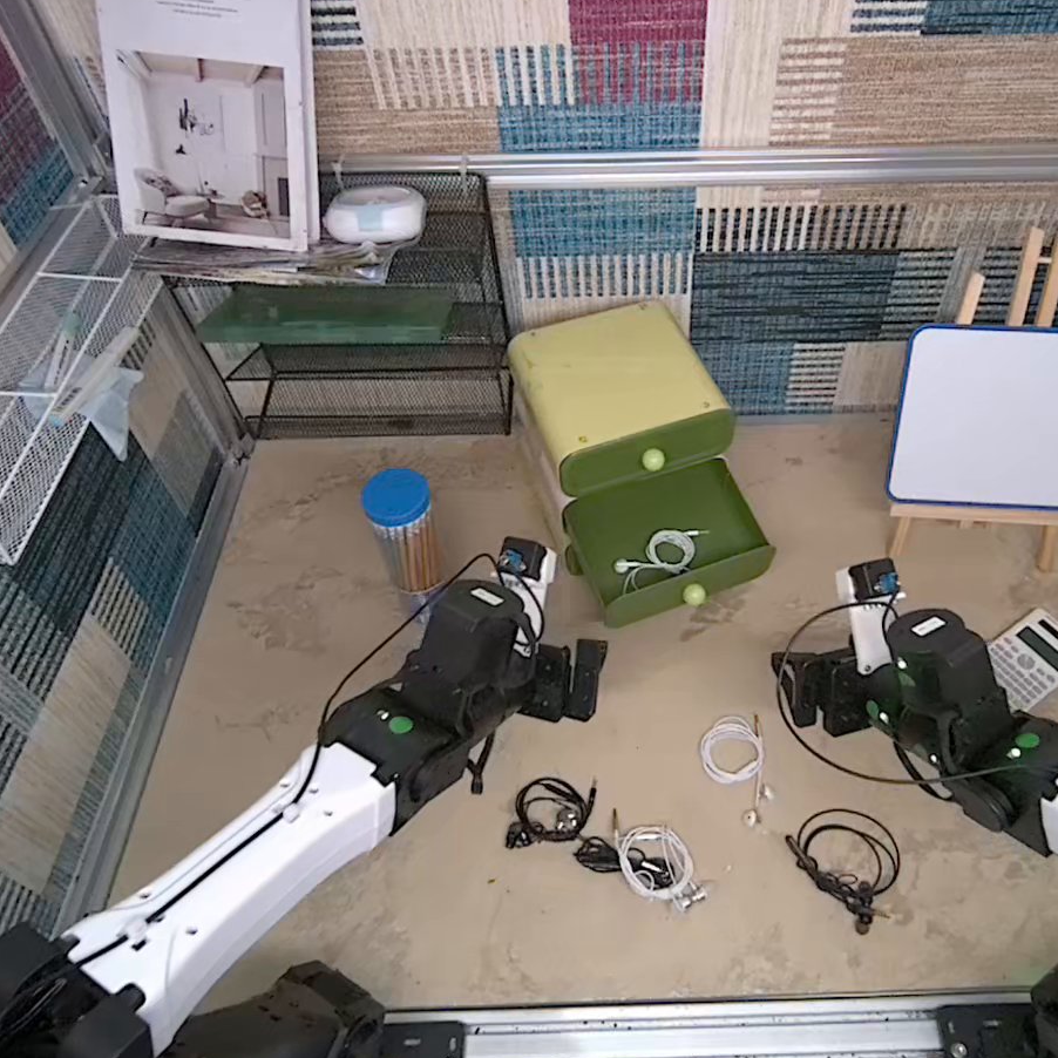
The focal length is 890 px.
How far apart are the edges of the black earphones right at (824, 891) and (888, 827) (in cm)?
9.1
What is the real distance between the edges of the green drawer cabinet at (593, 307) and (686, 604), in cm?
35.7
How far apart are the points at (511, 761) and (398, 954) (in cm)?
20.3
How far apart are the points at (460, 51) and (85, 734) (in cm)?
79.5
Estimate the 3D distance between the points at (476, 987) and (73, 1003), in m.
0.421
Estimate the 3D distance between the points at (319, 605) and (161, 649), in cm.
19.9
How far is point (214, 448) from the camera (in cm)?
123.7
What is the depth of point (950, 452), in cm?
98.8
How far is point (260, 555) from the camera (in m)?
1.106
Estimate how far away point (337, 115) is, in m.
0.923
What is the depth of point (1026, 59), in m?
0.896
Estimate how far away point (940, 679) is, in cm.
63.8
